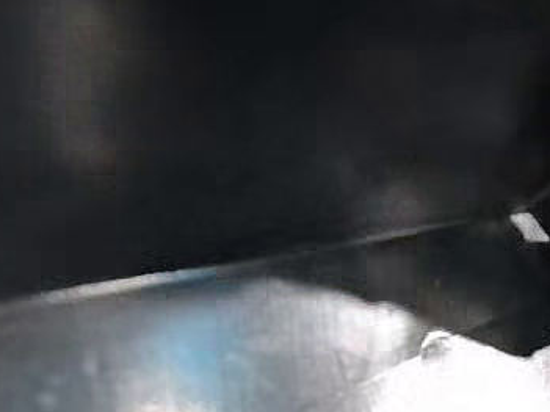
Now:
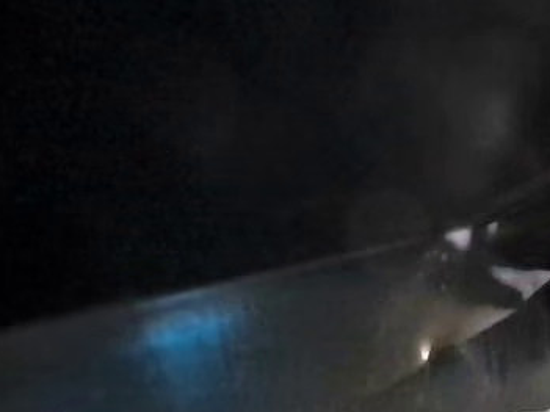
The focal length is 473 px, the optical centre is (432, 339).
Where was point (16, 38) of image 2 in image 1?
out of view
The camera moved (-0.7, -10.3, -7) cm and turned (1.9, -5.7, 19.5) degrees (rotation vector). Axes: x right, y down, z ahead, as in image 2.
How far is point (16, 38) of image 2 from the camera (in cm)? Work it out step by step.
Same point in image 1: out of view, so can't triangulate
Estimated depth ≈ 5.5 cm
